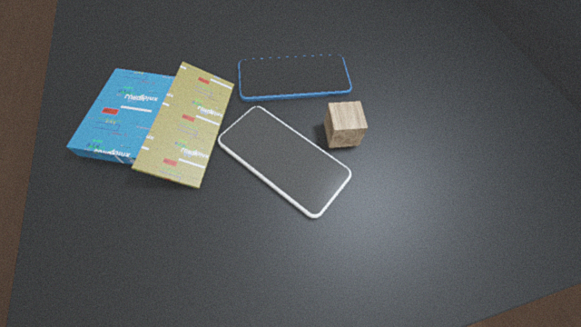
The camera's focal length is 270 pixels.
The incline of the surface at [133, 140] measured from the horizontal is 0°.
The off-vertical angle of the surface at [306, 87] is 90°.
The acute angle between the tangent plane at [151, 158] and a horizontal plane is 24°.
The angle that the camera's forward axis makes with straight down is 28°.
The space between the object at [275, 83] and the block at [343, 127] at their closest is 4.3 cm.
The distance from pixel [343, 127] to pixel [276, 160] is 8.7 cm.
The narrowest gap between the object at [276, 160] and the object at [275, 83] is 1.4 cm.
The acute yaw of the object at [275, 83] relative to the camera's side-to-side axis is 7°.
